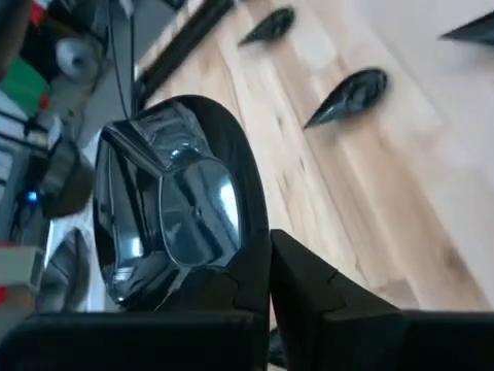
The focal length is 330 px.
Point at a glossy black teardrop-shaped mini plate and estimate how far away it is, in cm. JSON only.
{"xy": [357, 93], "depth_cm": 35.1}
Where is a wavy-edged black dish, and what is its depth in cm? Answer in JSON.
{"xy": [181, 211], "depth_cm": 14.1}
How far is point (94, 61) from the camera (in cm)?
413.6
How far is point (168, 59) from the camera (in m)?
0.732
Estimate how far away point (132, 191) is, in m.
0.153
